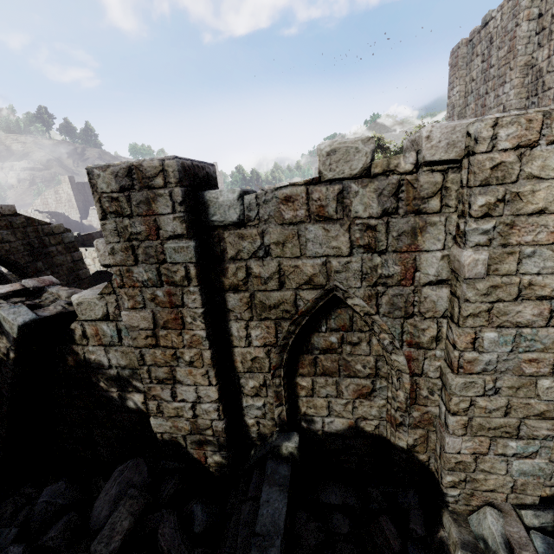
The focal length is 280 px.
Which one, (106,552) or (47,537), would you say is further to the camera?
(47,537)

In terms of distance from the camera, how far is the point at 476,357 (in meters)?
3.50

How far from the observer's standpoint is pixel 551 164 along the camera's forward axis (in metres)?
2.79

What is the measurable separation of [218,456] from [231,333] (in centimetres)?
221

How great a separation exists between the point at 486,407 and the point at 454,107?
54.7 ft

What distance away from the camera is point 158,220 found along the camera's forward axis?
12.0 feet

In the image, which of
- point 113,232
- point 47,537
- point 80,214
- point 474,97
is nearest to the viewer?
point 113,232

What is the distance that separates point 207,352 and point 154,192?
236 centimetres

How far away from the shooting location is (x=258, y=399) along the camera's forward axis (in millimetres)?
4699

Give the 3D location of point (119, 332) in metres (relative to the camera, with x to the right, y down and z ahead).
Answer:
(-2.70, 0.96, 4.74)

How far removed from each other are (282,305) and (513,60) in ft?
43.0

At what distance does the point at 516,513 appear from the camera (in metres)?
3.89

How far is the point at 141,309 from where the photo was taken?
162 inches

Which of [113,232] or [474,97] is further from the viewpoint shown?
[474,97]

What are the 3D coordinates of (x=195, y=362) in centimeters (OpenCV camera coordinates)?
(-125, 131, 425)

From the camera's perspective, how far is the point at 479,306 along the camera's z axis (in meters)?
3.31

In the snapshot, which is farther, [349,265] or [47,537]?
[47,537]

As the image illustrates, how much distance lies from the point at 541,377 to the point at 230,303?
4157 millimetres

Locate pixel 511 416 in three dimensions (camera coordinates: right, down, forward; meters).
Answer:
(3.09, 1.85, 3.66)

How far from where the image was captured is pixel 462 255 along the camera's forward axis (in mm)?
3188

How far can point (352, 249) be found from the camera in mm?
3699

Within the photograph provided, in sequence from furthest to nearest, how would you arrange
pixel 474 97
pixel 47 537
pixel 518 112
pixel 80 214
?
pixel 80 214 → pixel 474 97 → pixel 47 537 → pixel 518 112

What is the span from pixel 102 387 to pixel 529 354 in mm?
6684
